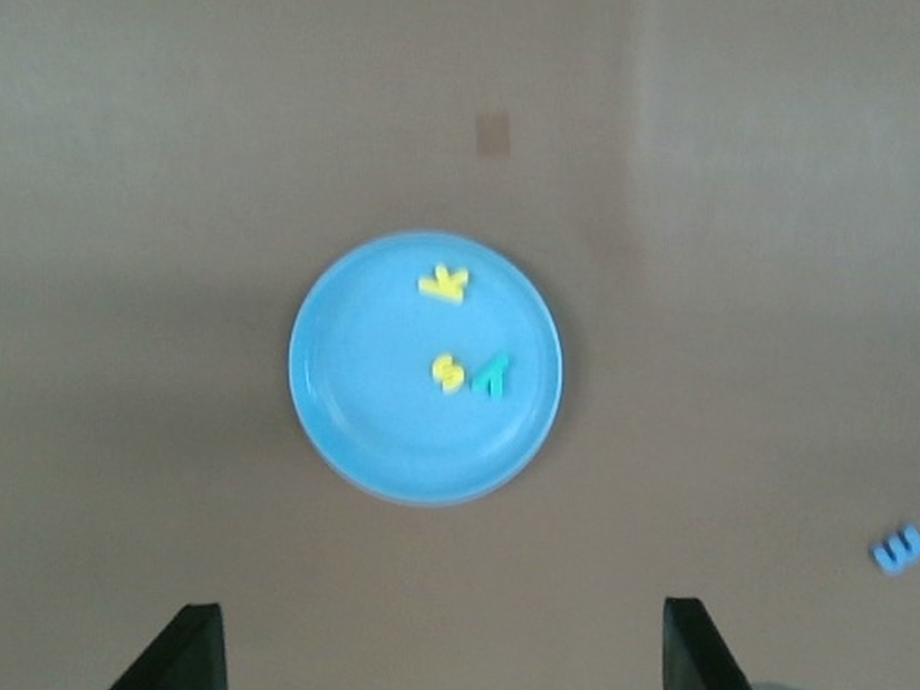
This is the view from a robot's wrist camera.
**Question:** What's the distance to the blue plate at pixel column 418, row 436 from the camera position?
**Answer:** 22.3in.

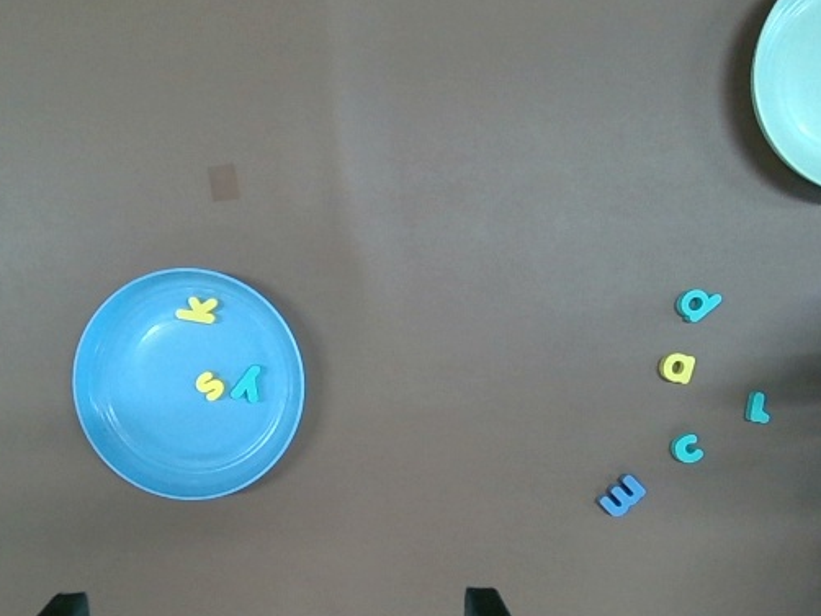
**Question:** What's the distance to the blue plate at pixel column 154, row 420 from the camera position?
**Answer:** 22.1in.

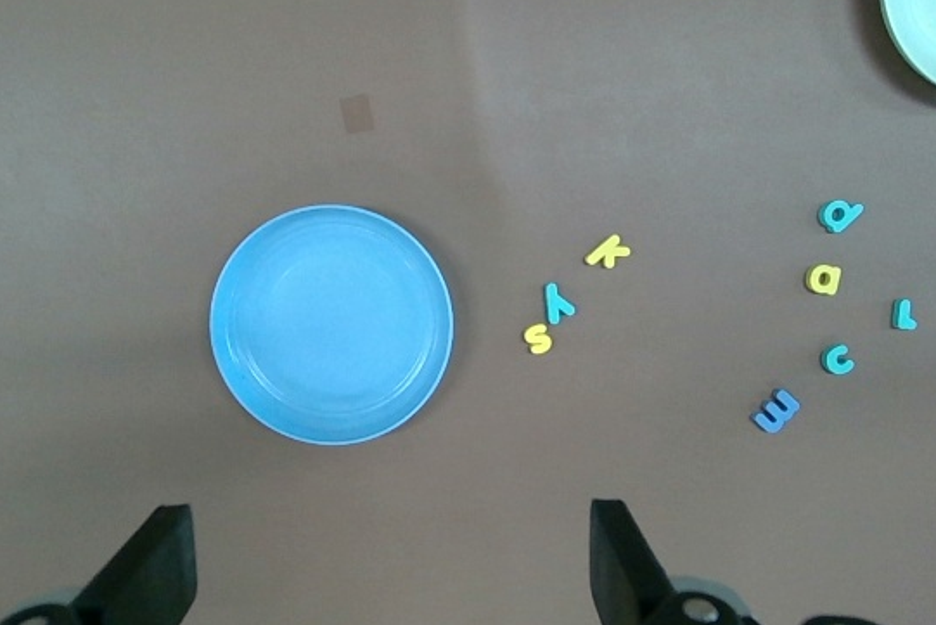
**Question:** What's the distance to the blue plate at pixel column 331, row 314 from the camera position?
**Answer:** 22.3in.

